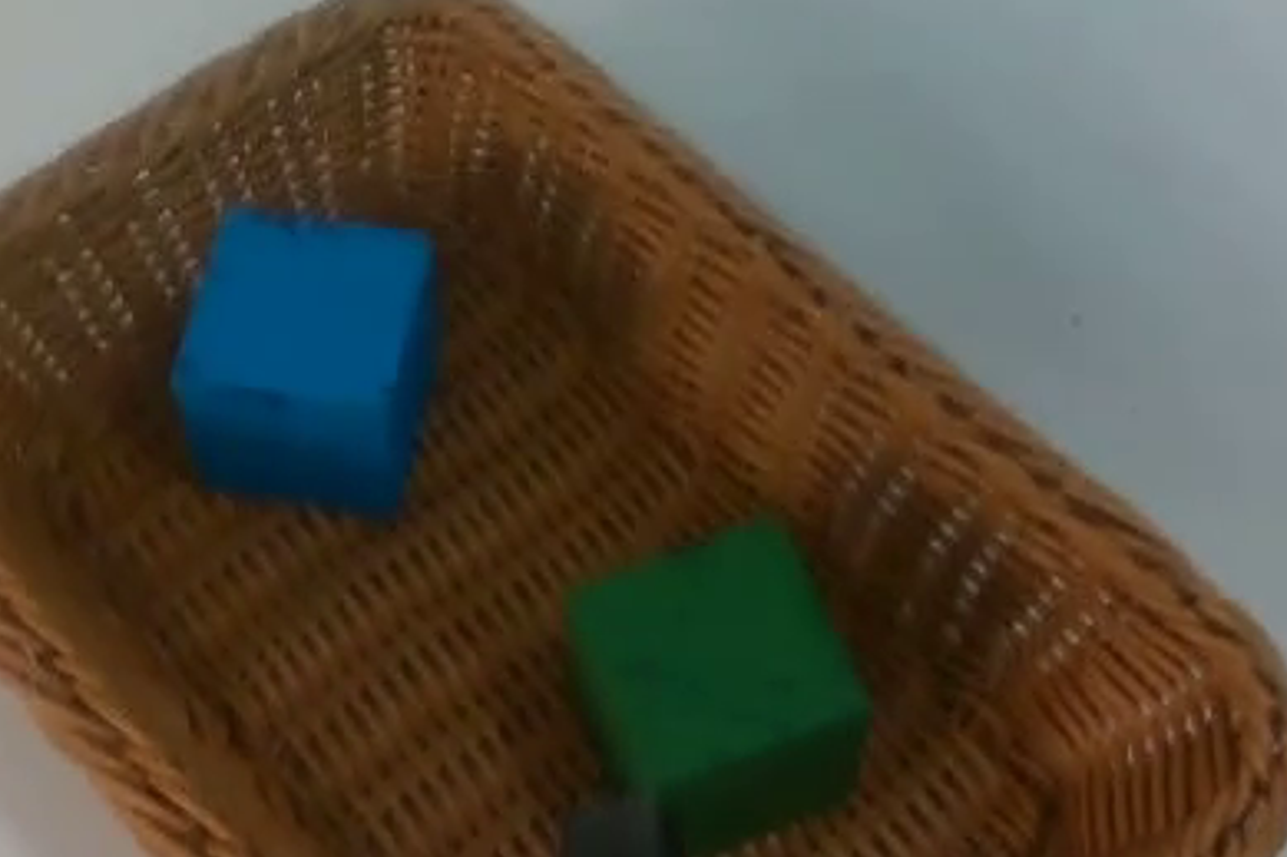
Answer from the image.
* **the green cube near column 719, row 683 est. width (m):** 0.05
